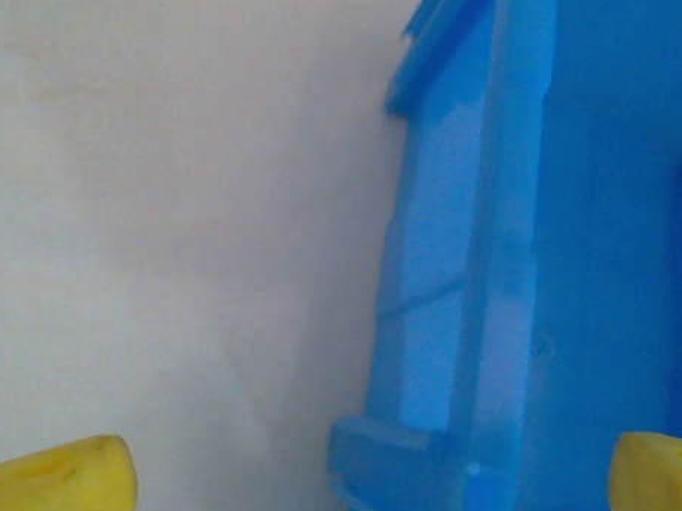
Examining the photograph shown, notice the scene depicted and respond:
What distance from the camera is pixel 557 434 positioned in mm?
220

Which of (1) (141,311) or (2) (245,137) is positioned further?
(2) (245,137)

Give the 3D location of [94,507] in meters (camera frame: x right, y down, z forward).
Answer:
(-0.035, 0.036, 0.084)

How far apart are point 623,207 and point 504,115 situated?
0.522 ft

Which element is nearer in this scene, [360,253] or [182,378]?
[182,378]

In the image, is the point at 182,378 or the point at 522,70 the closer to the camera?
the point at 522,70

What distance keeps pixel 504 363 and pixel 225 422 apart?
12.1cm

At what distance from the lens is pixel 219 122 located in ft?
0.72

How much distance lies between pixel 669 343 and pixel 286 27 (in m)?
0.20

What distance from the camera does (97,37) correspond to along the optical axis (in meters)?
0.21

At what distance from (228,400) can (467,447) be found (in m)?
0.12

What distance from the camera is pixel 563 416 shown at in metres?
0.22

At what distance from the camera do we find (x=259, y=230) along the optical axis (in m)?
0.21

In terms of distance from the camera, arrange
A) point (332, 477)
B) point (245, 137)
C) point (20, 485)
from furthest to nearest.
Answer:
1. point (245, 137)
2. point (332, 477)
3. point (20, 485)

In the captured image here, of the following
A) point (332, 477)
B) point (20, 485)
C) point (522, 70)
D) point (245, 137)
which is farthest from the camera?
point (245, 137)

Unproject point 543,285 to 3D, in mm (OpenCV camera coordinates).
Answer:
(81, 12, 232)

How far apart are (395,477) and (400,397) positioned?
0.04 m

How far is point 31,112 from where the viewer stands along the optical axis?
0.670 ft

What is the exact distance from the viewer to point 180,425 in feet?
0.64

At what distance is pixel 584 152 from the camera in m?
0.25

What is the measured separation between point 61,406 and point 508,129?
159mm

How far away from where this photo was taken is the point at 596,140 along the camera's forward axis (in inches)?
9.92

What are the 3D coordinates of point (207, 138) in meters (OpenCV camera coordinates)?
(-0.049, -0.043, 0.216)
